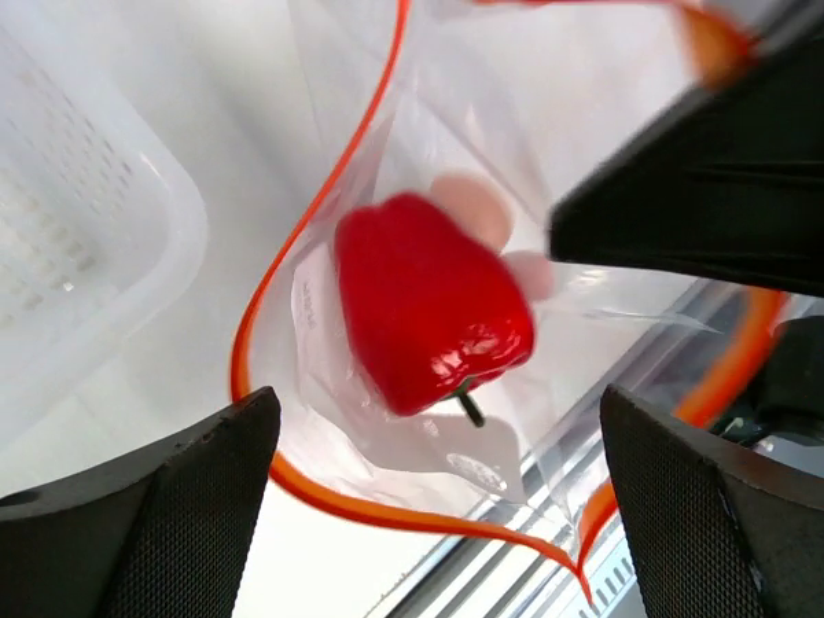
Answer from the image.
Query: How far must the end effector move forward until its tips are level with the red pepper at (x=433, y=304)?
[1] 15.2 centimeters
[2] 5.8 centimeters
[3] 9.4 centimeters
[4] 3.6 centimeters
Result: [2] 5.8 centimeters
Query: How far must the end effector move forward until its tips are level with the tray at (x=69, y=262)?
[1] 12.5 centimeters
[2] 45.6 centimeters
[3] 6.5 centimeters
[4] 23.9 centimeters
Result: [1] 12.5 centimeters
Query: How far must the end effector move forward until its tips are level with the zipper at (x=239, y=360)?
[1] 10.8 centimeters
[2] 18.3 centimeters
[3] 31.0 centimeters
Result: [1] 10.8 centimeters
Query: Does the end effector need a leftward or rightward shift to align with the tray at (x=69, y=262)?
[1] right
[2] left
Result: [2] left
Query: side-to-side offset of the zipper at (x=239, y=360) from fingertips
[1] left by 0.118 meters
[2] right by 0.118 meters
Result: [1] left by 0.118 meters
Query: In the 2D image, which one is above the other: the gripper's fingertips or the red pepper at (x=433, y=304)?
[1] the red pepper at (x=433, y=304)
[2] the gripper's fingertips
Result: [1] the red pepper at (x=433, y=304)
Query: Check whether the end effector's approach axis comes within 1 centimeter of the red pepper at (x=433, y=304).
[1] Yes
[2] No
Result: [2] No
